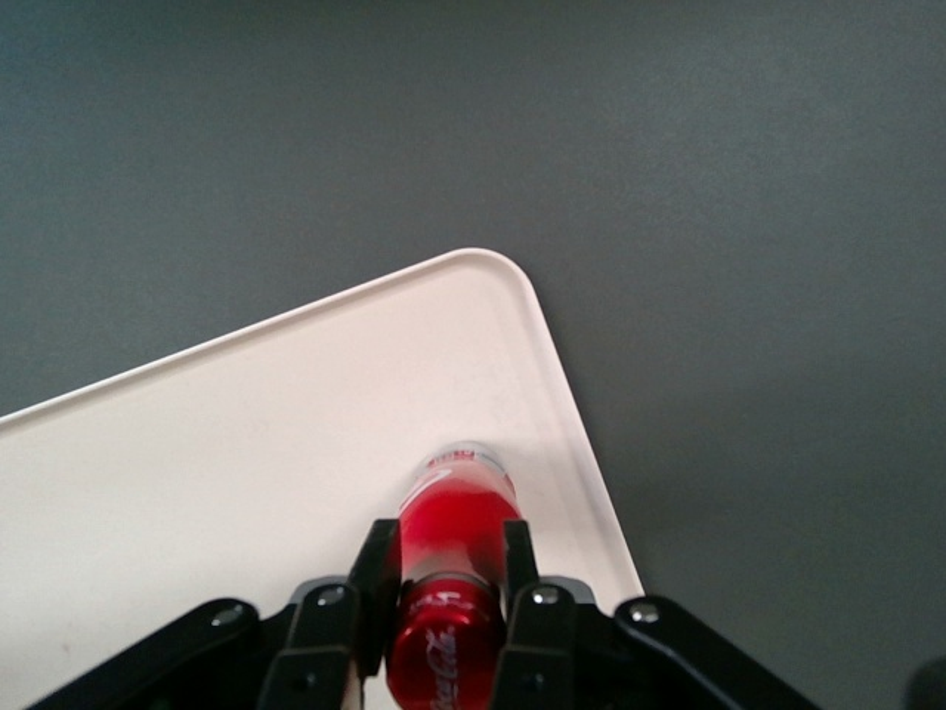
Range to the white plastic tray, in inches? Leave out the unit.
12.2
